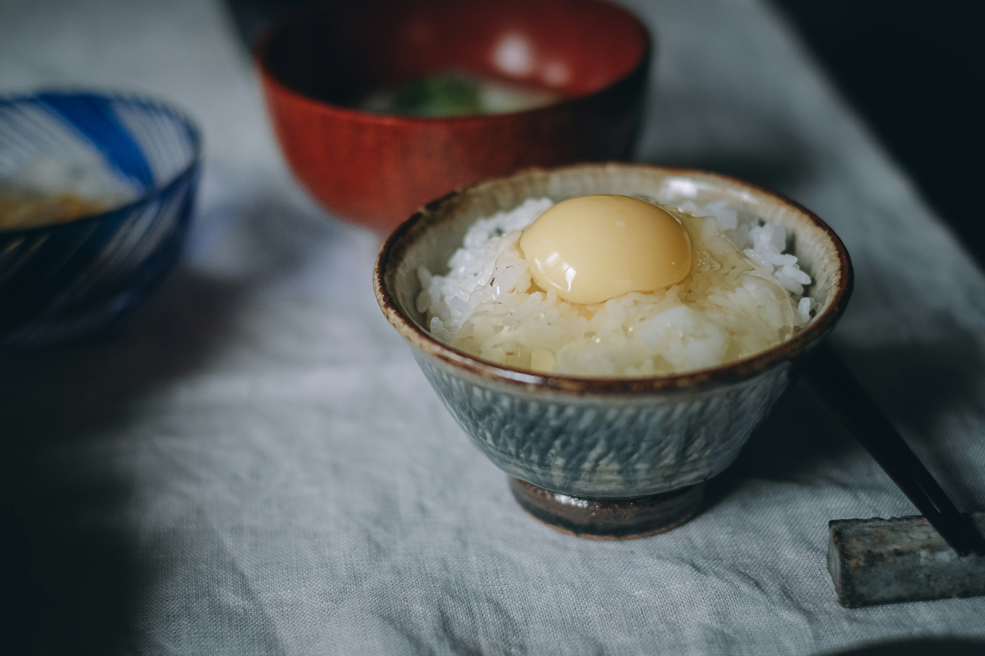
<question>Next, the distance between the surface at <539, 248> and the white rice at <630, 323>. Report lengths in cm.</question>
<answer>The distance separating the surface at <539, 248> and the white rice at <630, 323> is roughly 3 centimeters.</answer>
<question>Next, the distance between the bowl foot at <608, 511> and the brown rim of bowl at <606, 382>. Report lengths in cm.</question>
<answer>The distance separating the bowl foot at <608, 511> and the brown rim of bowl at <606, 382> is roughly 6 centimeters.</answer>
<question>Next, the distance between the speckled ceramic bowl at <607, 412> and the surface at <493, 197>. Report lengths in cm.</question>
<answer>The distance separating the speckled ceramic bowl at <607, 412> and the surface at <493, 197> is roughly 10 centimeters.</answer>
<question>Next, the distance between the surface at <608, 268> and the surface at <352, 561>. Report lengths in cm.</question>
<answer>The distance separating the surface at <608, 268> and the surface at <352, 561> is roughly 11 centimeters.</answer>
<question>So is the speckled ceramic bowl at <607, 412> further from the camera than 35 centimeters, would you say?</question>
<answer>No</answer>
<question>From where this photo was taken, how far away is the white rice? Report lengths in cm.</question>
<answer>The white rice has a depth from the camera of 28 centimeters.</answer>
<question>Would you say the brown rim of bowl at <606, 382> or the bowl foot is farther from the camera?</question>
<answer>Given the brown rim of bowl at <606, 382> and the bowl foot, the farther one from the lens is the bowl foot.</answer>
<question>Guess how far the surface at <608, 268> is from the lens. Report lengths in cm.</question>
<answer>Looking through the camera, the surface at <608, 268> is about 29 centimeters away.</answer>
